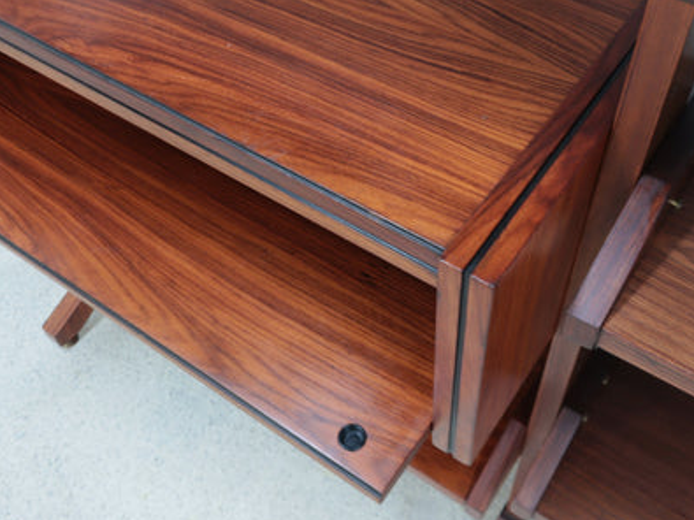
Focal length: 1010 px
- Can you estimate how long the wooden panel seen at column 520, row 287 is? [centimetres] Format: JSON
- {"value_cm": 42.0}
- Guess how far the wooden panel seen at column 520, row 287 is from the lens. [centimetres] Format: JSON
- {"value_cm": 102.3}
